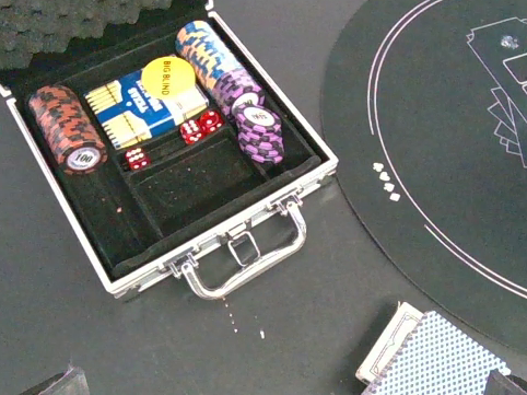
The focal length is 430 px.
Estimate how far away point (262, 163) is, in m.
0.362
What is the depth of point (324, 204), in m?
0.374
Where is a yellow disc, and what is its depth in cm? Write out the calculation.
Pixel: (168, 76)
Opposite edges: (144, 88), (190, 65)
Apparent size = sqrt((190 - 144)**2 + (88 - 65)**2) = 51 px
True size ~ 4.7 cm
Depth = focal length * true size / apparent size = 430 * 4.7 / 51 = 39.6 cm
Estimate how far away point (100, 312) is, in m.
0.332
